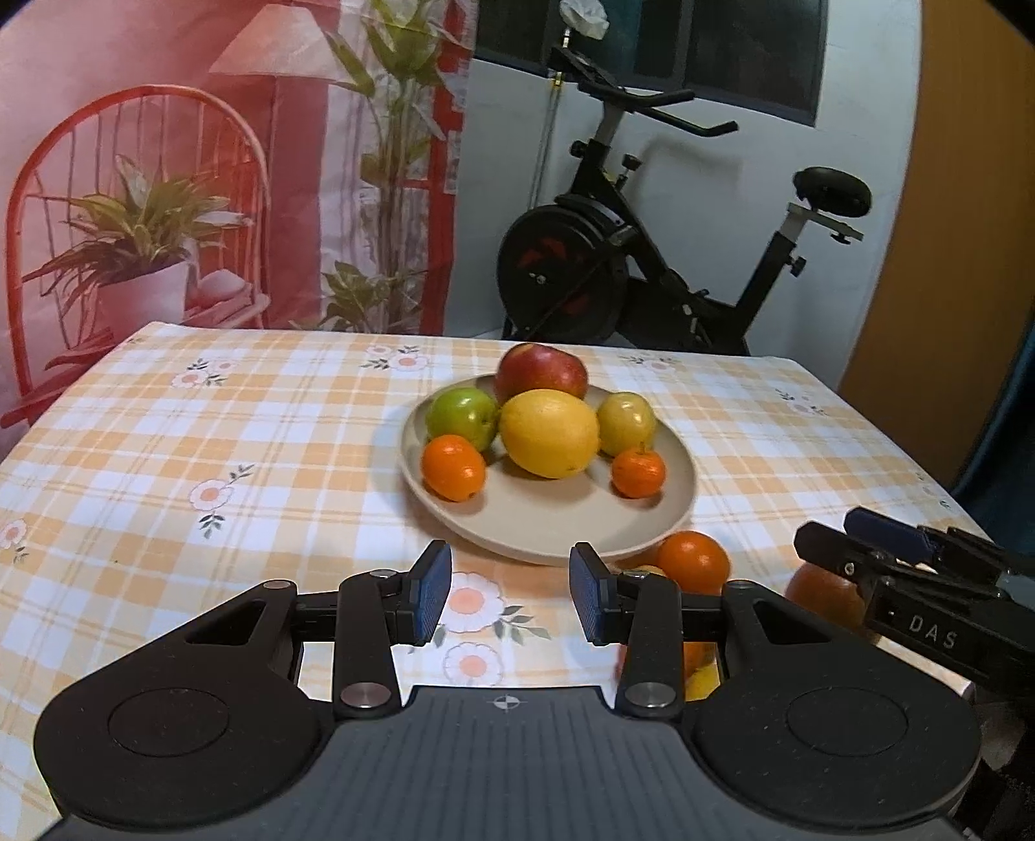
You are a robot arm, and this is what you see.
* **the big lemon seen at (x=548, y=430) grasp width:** 6.1 centimetres.
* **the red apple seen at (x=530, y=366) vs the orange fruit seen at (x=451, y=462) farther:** The red apple.
